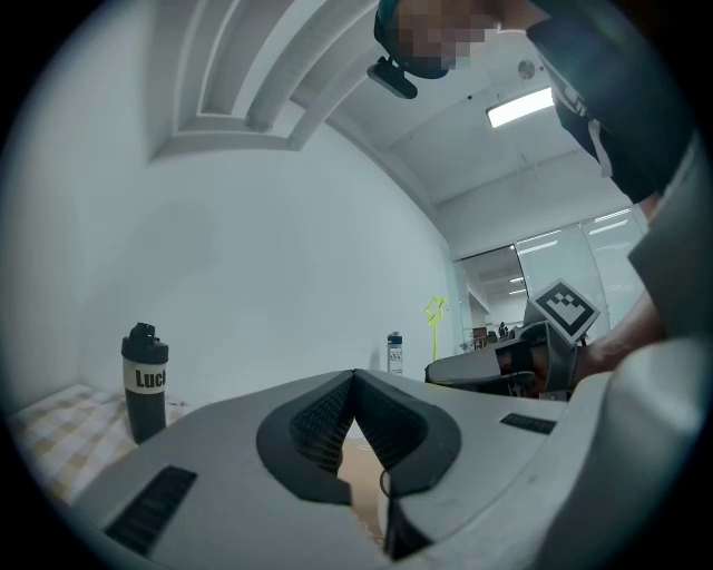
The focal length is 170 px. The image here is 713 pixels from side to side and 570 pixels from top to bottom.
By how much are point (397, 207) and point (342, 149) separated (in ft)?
2.141

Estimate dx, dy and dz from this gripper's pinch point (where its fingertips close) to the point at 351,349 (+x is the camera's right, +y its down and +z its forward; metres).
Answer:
(-0.032, 0.230, 0.593)

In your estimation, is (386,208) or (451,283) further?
(451,283)

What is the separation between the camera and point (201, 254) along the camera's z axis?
1.283ft

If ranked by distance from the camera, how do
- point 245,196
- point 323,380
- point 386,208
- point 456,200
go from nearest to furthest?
point 323,380, point 245,196, point 386,208, point 456,200

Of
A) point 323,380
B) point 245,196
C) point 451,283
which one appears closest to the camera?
point 323,380

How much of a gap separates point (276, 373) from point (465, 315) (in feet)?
7.845

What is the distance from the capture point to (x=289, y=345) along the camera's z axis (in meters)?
0.523

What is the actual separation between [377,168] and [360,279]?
3.727 feet

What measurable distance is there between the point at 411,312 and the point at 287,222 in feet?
3.092

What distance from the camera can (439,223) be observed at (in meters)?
2.347

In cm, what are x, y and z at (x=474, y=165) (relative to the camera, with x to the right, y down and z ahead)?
(182.4, -185.8, 197.7)

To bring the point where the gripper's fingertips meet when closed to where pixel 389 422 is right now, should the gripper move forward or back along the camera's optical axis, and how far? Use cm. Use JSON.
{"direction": "back", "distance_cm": 4.2}

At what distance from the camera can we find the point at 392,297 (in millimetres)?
1002

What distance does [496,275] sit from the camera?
3.763 m

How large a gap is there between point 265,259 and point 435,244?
6.141ft

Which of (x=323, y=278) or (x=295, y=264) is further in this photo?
(x=323, y=278)

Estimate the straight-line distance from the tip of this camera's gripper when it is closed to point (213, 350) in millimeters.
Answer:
499

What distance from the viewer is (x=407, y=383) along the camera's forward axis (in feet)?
0.275

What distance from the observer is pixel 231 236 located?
1.521ft

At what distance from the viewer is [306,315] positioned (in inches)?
23.48

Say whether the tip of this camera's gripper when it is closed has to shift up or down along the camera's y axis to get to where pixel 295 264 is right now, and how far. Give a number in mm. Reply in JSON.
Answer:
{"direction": "up", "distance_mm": 128}

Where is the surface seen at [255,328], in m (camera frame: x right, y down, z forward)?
(-0.312, 0.139, 0.465)

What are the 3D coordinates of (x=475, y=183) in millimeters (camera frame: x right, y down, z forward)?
(2010, -1724, 2256)

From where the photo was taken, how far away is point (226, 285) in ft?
1.417

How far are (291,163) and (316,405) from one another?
3.114ft
